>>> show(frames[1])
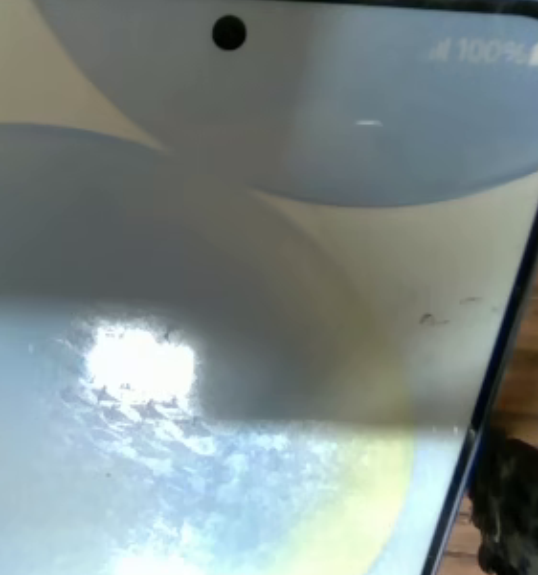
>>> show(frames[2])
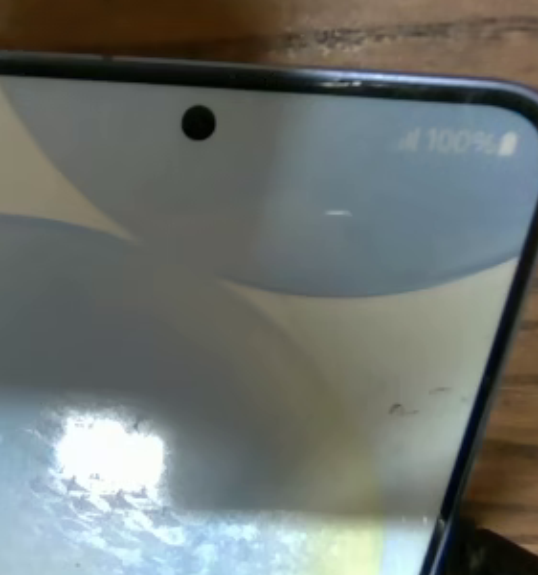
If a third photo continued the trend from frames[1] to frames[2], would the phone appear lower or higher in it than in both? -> lower
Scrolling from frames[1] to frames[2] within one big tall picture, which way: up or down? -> up
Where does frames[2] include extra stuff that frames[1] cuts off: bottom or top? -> top
